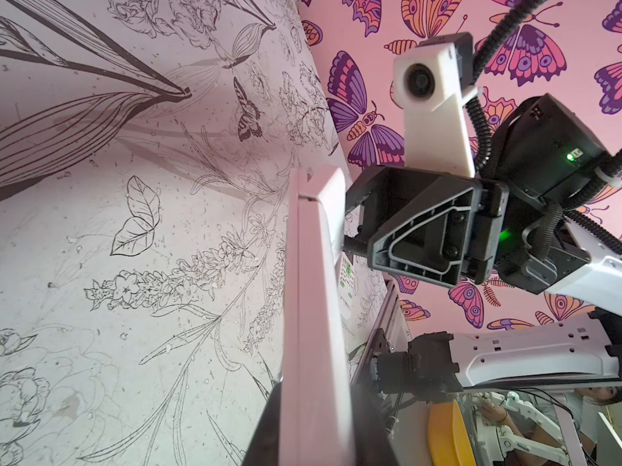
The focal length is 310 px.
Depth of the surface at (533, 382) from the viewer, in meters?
0.429
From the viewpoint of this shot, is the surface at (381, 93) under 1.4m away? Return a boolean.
True
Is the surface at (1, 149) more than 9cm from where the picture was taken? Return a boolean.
True
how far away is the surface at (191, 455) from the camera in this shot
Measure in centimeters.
24.8
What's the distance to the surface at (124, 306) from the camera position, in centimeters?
23.0
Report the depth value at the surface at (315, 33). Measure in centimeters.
77.2
